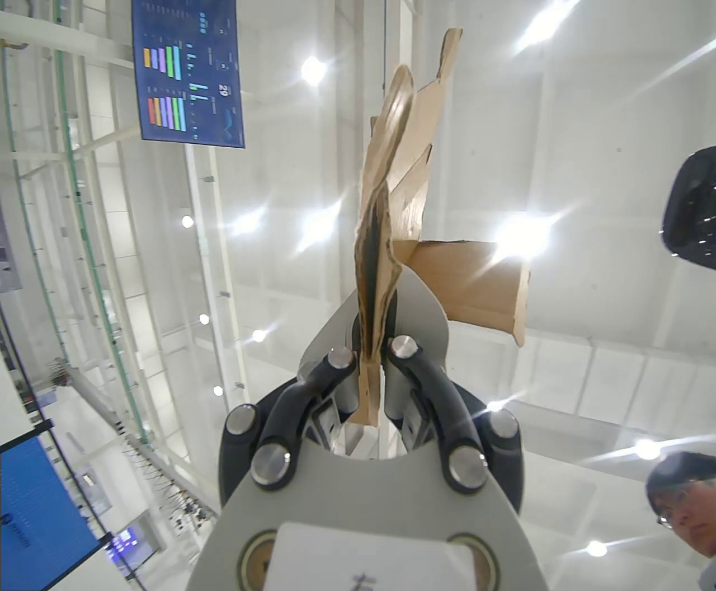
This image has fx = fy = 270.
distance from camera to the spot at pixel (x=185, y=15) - 2.02 m.
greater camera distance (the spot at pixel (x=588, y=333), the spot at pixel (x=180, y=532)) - The spot at pixel (x=180, y=532).
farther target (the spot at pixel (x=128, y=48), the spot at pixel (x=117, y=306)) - The spot at pixel (x=117, y=306).
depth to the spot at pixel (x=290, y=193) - 3.30 m.
